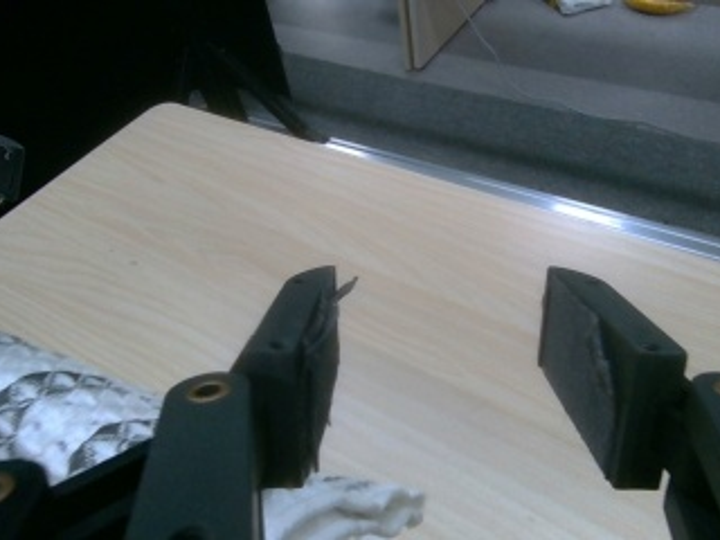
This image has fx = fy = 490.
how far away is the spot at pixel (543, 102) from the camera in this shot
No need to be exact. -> 148 centimetres.
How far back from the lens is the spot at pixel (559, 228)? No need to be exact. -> 40 centimetres.
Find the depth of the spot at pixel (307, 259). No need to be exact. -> 42 centimetres.
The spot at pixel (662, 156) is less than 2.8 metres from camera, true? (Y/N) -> Y.
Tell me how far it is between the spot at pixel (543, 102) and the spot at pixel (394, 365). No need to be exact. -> 139 centimetres.
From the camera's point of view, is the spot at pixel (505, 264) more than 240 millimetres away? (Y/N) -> Y.
